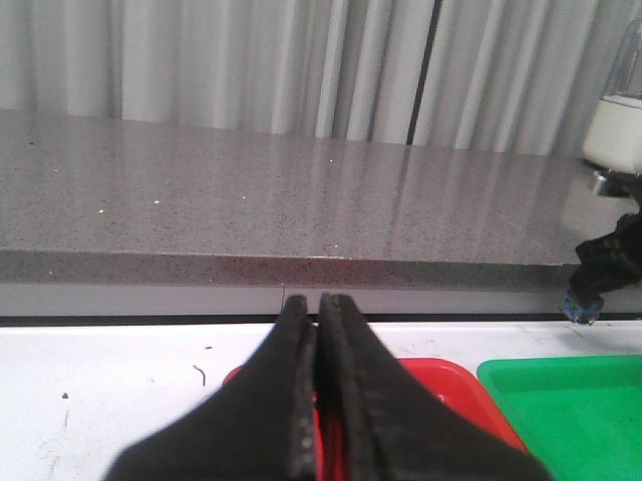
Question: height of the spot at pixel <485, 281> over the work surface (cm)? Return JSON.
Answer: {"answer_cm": 6.6}

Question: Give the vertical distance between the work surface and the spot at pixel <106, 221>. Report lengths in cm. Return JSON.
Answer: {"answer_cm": 9.4}

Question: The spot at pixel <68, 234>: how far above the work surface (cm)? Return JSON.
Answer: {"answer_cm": 9.4}

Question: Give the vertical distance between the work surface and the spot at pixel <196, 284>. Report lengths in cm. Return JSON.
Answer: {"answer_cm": 5.4}

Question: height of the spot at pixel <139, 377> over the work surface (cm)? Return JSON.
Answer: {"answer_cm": 0.0}

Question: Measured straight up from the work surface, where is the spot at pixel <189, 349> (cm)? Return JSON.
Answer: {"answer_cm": 0.0}

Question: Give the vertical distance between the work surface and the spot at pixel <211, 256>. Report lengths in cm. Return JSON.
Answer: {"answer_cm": 9.2}

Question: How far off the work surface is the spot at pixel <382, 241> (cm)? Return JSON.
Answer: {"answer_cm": 9.3}

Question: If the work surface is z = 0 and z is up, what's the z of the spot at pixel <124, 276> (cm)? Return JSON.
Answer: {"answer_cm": 6.3}

